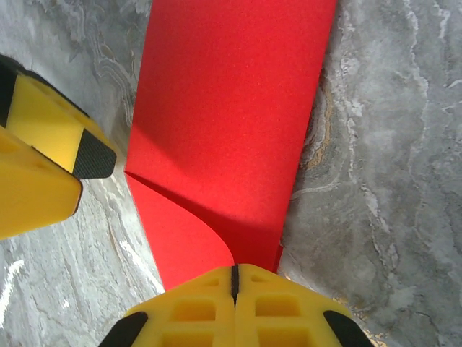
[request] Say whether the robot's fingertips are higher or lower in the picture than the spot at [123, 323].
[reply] higher
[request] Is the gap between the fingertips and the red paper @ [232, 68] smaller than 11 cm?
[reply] yes
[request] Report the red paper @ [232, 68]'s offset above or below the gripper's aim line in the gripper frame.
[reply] up 6.1 cm
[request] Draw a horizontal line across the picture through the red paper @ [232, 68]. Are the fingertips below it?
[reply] yes
